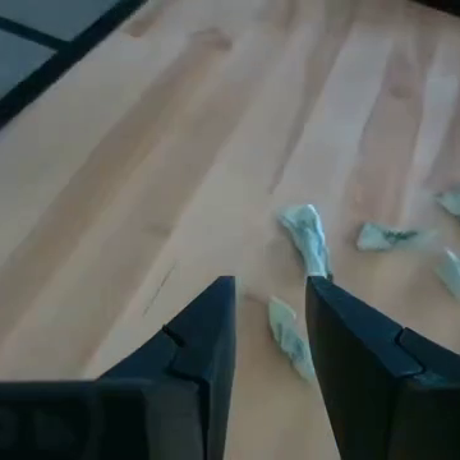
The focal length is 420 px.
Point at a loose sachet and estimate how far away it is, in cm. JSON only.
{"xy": [288, 339], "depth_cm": 22.1}
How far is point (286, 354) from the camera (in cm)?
22.0
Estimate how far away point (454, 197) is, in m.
0.30
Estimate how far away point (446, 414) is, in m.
0.05
